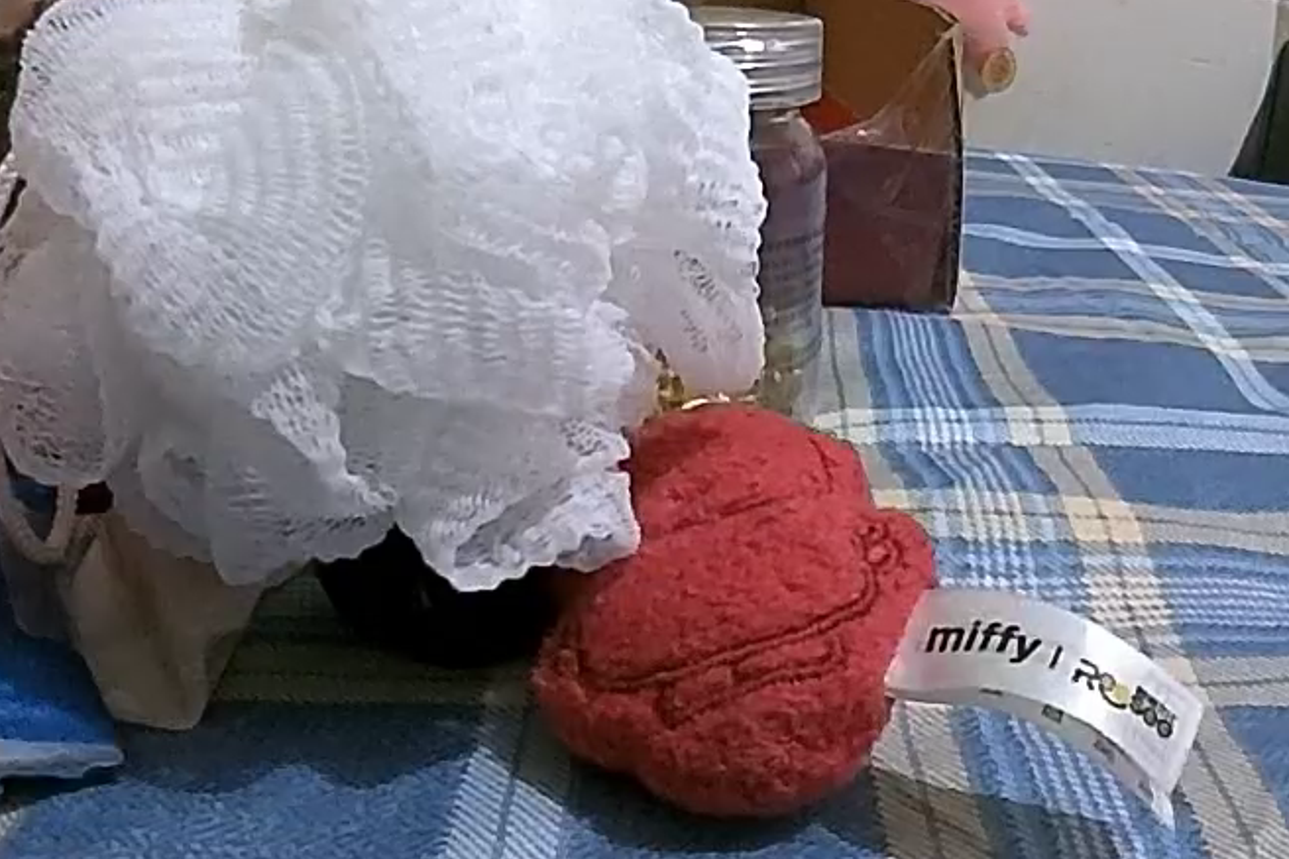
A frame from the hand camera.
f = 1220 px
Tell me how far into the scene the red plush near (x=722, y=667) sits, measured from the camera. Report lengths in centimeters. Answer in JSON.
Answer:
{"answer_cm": 12.0}
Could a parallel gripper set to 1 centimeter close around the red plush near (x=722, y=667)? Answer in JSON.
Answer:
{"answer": false}
